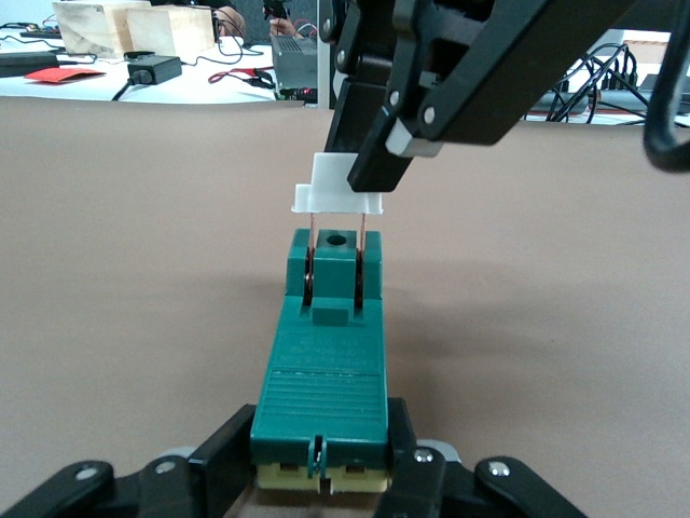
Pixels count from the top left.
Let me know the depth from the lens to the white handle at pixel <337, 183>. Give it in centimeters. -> Roughly 17.4 cm.
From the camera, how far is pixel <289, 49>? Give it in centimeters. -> 66.5 cm, roughly.
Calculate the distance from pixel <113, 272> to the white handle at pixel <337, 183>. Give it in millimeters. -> Approximately 147 mm.
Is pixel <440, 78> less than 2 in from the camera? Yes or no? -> No.
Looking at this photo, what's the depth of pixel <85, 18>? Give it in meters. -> Depth: 0.822 m.
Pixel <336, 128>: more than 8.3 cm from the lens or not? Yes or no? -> Yes.
